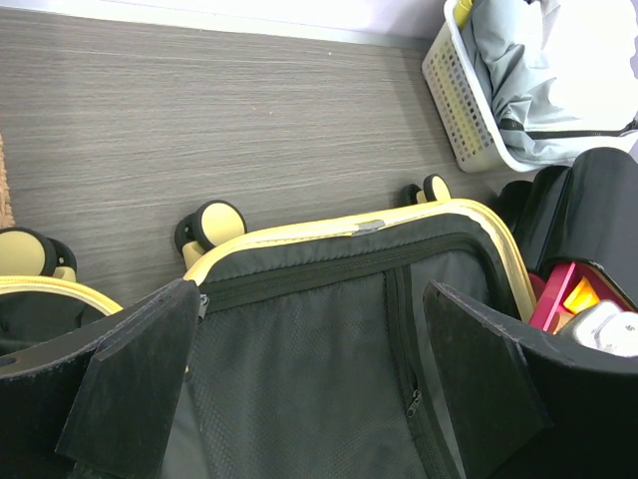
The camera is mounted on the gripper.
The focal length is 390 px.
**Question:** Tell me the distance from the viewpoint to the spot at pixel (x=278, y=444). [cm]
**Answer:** Roughly 32.1 cm.

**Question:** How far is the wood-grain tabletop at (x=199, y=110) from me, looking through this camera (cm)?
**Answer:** Estimated at 43.9 cm.

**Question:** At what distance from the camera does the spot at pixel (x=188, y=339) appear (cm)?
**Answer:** Close to 14.0 cm.

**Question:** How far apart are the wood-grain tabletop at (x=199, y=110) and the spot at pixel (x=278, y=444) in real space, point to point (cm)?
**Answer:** My estimate is 35.2 cm.

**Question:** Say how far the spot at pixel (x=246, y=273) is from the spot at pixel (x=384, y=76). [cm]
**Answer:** I get 41.0 cm.

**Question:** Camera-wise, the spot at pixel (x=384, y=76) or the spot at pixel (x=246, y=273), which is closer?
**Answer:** The spot at pixel (x=246, y=273) is in front.

